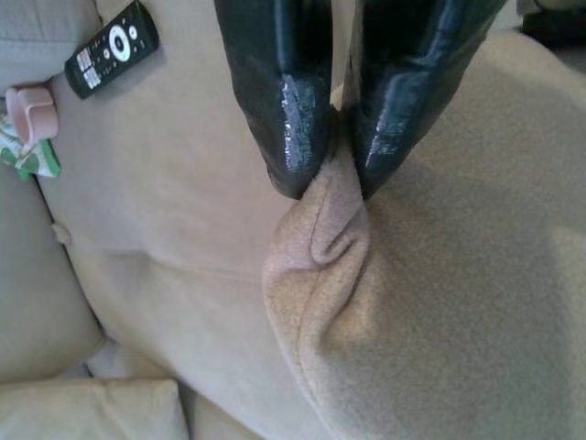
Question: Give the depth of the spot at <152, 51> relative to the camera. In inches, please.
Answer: 12.9in

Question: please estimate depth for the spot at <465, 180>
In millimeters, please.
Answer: 104mm

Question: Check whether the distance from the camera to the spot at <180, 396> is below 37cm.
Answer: no

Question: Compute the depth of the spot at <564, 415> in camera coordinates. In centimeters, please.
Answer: 9.6cm

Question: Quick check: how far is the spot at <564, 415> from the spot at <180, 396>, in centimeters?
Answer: 65.6cm

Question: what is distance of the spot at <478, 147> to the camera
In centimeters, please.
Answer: 10.7cm

